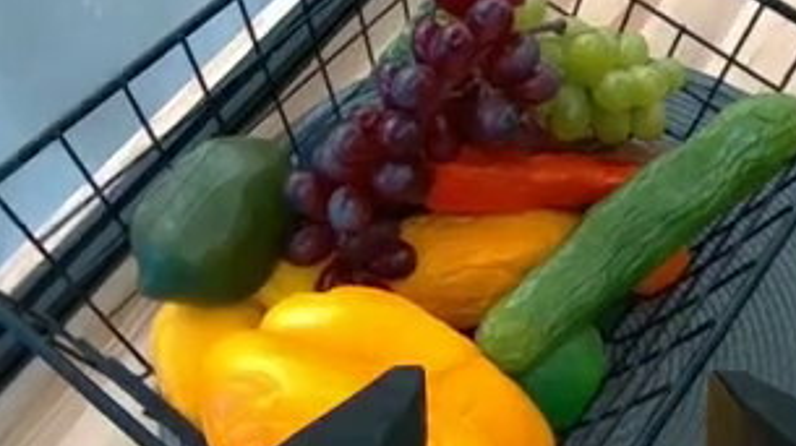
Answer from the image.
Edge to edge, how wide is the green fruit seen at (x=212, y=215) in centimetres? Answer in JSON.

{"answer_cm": 6}

